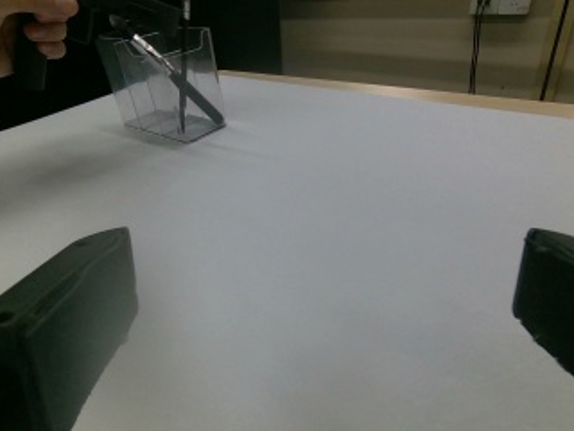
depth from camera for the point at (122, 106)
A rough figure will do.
44 cm
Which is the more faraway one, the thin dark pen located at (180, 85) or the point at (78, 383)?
The thin dark pen located at (180, 85)
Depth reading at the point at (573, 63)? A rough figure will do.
119 cm
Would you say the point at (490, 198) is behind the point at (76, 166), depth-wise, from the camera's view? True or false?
False
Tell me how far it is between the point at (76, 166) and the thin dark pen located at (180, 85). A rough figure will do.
13 cm
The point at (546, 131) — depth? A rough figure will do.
34 cm
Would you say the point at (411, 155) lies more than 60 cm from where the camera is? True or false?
False
